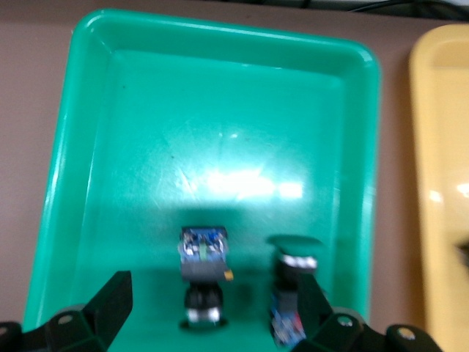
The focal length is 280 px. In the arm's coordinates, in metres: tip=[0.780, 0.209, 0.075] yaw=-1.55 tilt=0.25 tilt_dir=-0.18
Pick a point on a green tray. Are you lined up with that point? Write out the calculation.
Green tray: at (196, 122)
Where the gripper would land: (218, 267)
Gap right in the picture ≈ -0.019 m
Gap up in the picture ≈ 0.117 m
Picture right, in the arm's axes = (cos(yaw), sin(yaw)) = (cos(-1.55), sin(-1.55)) = (0.021, -1.000)
Picture up, in the arm's axes = (-sin(yaw), cos(yaw)) = (1.000, 0.021)
Move = gap right × picture right + gap up × picture up = -0.019 × (0.021, -1.000) + 0.117 × (1.000, 0.021) = (0.117, 0.021) m
Goal = tip + move = (0.780, 0.209) + (0.117, 0.021) = (0.897, 0.230) m
Length of the move = √(0.117² + 0.021²) = 0.119 m
Lined up (within 0.02 m)? 0.119 ≥ 0.02, so no
